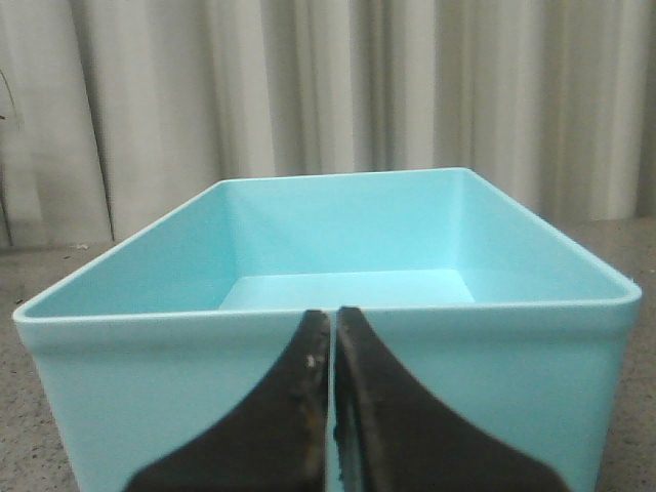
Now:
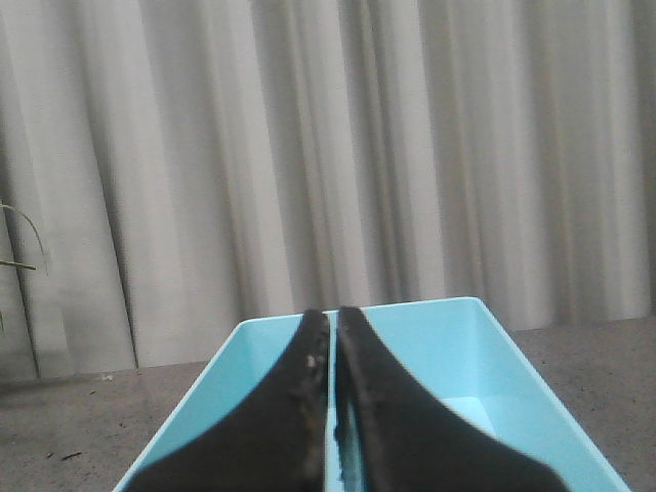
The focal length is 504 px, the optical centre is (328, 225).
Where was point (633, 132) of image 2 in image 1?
[644, 23]
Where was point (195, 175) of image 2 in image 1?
[178, 38]
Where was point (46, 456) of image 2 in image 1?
[15, 302]
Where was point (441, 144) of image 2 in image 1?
[443, 22]
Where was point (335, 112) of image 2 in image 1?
out of view
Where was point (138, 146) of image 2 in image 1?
[118, 0]
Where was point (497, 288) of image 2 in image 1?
hidden
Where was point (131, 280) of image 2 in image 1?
[108, 150]
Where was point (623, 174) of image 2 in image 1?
[628, 69]
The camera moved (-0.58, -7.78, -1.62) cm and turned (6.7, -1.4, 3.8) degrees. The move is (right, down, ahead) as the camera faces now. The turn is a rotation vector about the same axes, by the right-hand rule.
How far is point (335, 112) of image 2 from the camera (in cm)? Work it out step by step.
In image 1: out of view, so can't triangulate
Depth by eye ≈ 66.6 cm
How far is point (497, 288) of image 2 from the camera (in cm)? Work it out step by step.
In image 1: hidden, so can't triangulate
Depth by eye ≈ 70.5 cm
